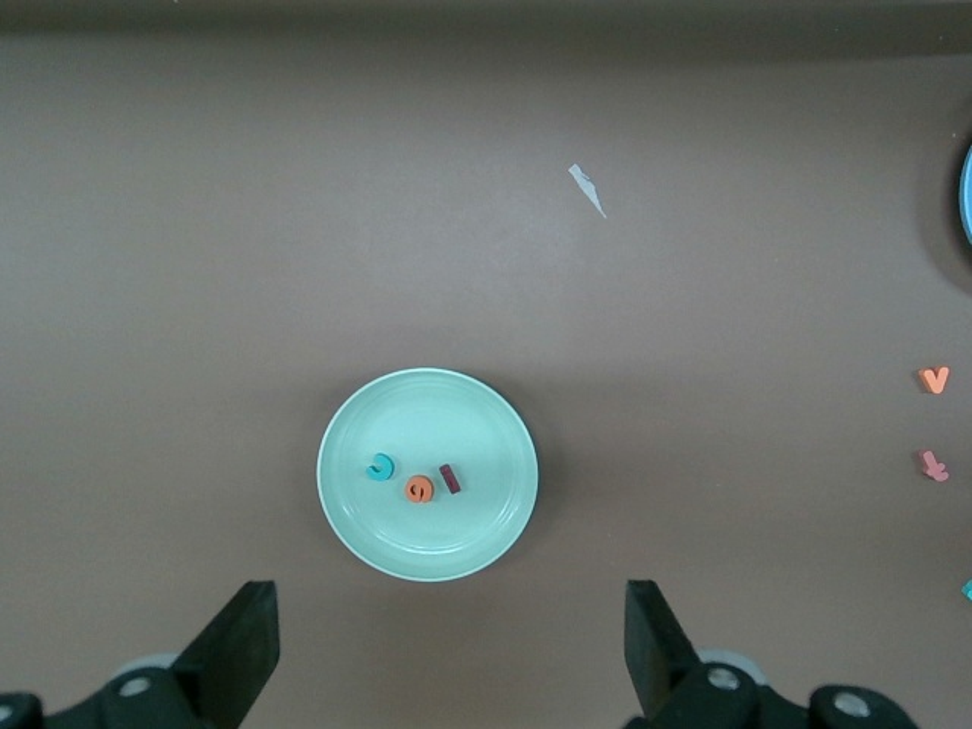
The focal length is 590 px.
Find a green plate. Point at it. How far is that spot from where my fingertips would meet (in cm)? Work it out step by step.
Where the fingertips would meet: pixel (453, 593), depth ≈ 16.4 cm
Green plate: pixel (430, 418), depth ≈ 53.8 cm
Forward = object depth - fingertip depth = 53.8 - 16.4 = 37.4 cm
Right of the fingertips ≈ -4.5 cm
Down from the fingertips ≈ -1.9 cm
Total distance = √(forward² + right² + down²) = √(37.4² + (-4.5)² + (-1.9)²) = 37.7 cm
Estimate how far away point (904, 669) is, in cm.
57.5
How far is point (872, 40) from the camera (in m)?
0.505
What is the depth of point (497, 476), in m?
0.543
